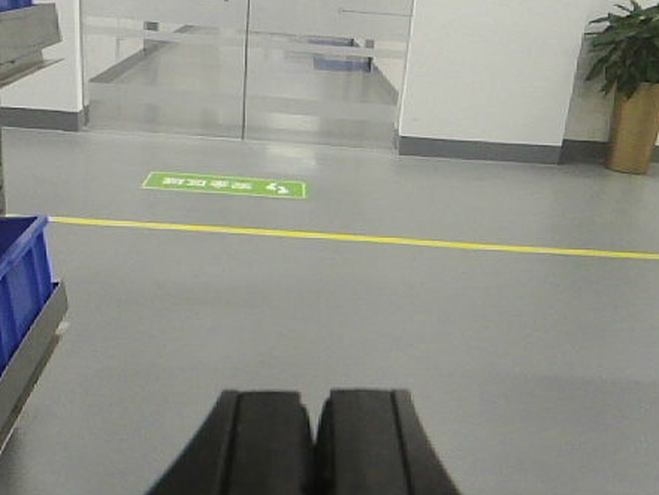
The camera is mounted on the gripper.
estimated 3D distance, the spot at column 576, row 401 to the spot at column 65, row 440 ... 126 centimetres
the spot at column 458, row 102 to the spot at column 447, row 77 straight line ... 16 centimetres
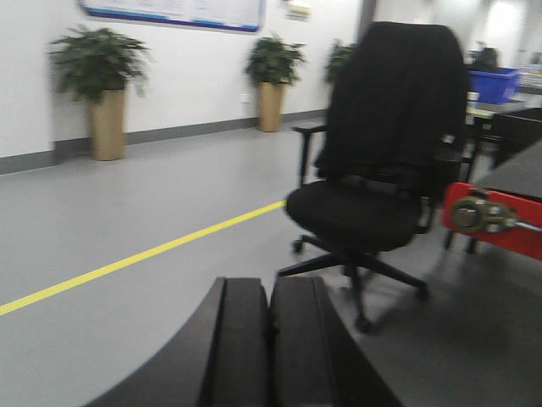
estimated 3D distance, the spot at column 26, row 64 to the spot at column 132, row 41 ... 71 centimetres
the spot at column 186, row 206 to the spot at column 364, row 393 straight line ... 253 centimetres
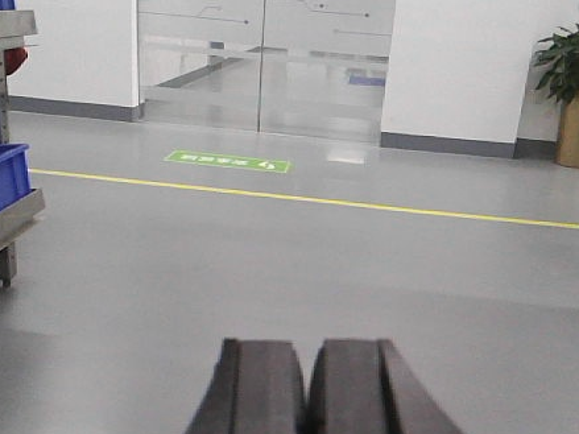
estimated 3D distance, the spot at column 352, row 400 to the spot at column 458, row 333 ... 212 centimetres
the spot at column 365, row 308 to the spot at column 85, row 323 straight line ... 92 centimetres
